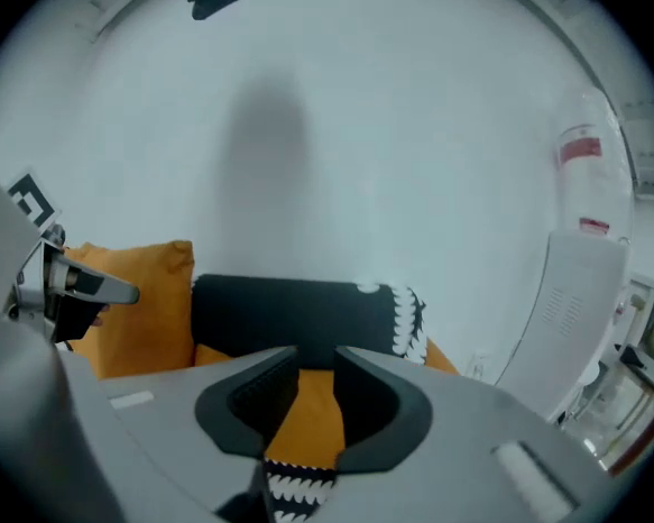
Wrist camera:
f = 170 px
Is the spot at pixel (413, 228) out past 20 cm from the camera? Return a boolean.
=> True
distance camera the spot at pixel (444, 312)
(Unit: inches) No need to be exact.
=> Its depth is about 14 in.
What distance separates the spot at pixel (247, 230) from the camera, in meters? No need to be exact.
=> Approximately 0.33 m.
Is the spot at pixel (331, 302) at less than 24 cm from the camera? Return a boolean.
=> False
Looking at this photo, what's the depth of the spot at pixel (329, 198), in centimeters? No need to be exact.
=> Maybe 31 cm.
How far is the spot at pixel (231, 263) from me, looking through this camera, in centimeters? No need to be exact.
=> 34 cm, roughly.
